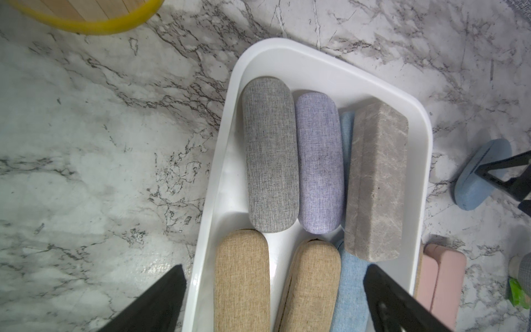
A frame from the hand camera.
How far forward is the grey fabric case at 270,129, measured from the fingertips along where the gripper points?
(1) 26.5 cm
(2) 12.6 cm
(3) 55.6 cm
(2)
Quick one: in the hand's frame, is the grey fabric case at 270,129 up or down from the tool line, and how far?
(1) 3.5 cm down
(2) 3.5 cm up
(2)
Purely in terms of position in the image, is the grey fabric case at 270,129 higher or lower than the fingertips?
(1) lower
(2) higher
(2)
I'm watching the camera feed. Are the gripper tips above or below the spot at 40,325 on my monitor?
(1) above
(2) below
(1)
